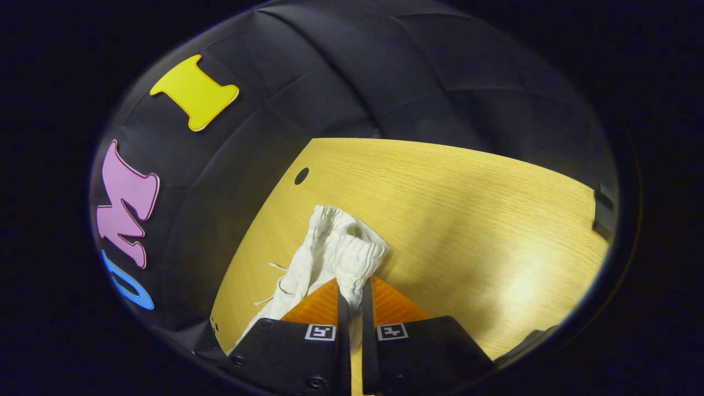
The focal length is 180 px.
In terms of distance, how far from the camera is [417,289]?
13.3 cm

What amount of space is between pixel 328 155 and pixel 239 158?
0.267 m

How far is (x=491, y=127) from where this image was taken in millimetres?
263

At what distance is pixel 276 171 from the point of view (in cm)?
50.7

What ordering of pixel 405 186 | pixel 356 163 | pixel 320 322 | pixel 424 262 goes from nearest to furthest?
pixel 320 322
pixel 424 262
pixel 405 186
pixel 356 163

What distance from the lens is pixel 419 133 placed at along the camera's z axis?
0.414 m

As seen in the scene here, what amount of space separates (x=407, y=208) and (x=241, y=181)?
0.477 metres

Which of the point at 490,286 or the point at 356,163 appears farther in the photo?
the point at 356,163

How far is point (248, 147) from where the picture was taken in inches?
16.39

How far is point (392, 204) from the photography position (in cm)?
20.2

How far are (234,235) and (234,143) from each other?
1.087 ft

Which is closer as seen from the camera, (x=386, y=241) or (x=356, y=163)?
(x=386, y=241)

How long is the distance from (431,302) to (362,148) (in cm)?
29.3

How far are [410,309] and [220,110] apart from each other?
0.556 m

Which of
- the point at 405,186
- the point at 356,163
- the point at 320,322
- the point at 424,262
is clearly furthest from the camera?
the point at 356,163

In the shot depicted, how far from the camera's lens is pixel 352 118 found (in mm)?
490

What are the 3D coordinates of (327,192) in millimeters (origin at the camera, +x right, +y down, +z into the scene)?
(-45, -19, 303)

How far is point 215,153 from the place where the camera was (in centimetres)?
35.7

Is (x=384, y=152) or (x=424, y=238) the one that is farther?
(x=384, y=152)

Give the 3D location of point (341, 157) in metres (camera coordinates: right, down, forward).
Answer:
(-0.025, -0.104, 0.346)

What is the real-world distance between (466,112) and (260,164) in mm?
566

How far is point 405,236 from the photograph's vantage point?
17.0cm

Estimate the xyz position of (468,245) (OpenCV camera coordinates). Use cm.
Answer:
(9.9, 4.2, 12.4)
